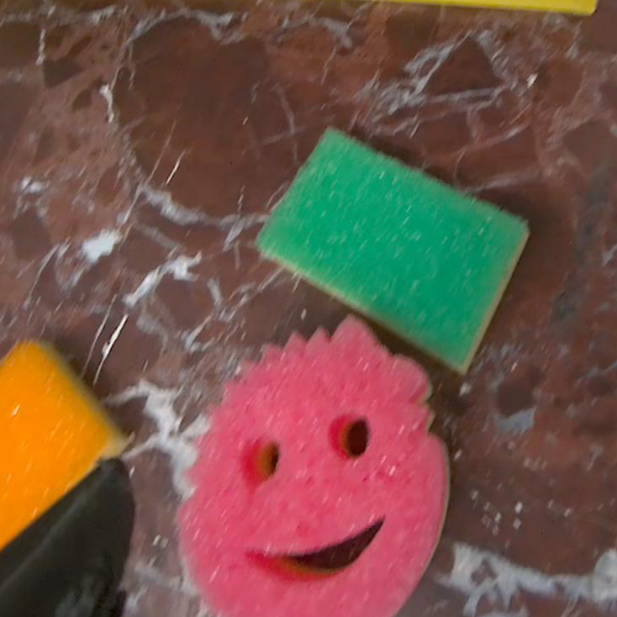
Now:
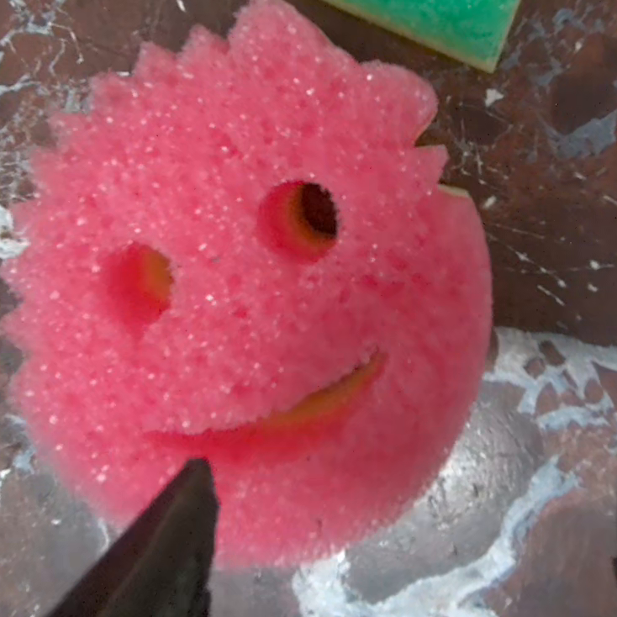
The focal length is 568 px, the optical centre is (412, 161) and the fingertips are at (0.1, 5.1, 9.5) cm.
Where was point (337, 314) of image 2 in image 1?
[360, 490]
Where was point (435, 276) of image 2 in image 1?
[413, 475]
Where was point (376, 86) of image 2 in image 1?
[398, 367]
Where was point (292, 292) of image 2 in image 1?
[339, 474]
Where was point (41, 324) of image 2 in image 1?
[205, 473]
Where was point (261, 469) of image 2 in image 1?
[301, 586]
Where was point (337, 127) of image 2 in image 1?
[376, 386]
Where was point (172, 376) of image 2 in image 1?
[266, 515]
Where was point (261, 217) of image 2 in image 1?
[330, 429]
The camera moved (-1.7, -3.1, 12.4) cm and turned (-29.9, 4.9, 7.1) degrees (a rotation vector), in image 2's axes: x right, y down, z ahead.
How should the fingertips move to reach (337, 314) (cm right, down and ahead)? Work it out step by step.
In image 1: (360, 490)
Lens distortion: small, but non-square pixels can throw off triangulation
Depth ≈ 11.4 cm
Right of the camera ≈ -1.5 cm
Down from the camera ≈ 2.9 cm
Offset = (right, down, depth) - fingertips = (-1.5, 2.9, 11.4) - (0.1, 5.1, 9.5) = (-1.6, -2.2, 1.9) cm
Would the fingertips close on that exact spot? no
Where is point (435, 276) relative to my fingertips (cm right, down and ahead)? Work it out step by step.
In image 1: (413, 475)
Lens distortion: small, but non-square pixels can throw off triangulation
Depth ≈ 11.1 cm
Right of the camera ≈ 0.4 cm
Down from the camera ≈ 2.1 cm
Offset = (right, down, depth) - fingertips = (0.4, 2.1, 11.1) - (0.1, 5.1, 9.5) = (0.3, -3.0, 1.6) cm
Would the fingertips close on that exact spot? no
